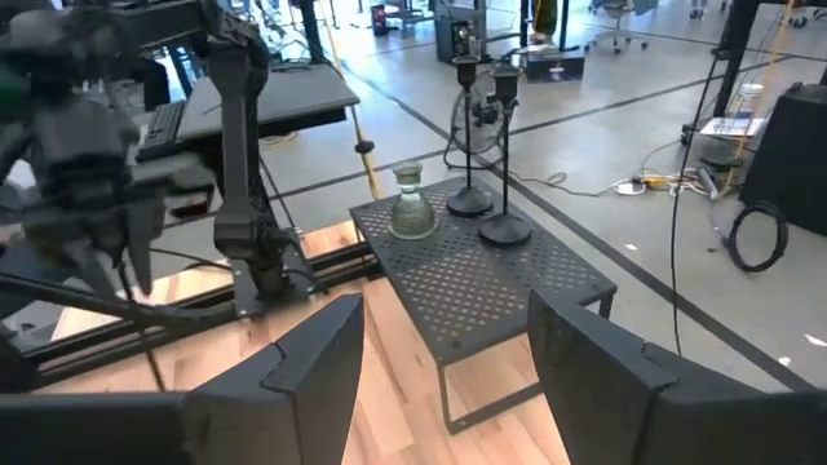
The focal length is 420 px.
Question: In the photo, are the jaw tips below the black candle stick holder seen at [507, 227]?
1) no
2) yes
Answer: 2)

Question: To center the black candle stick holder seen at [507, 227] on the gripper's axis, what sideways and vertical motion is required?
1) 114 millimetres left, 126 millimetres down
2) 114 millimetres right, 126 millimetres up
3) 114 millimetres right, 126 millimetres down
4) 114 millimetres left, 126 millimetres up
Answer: 3)

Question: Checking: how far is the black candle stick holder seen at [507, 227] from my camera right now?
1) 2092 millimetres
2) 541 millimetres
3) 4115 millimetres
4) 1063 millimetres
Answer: 2)

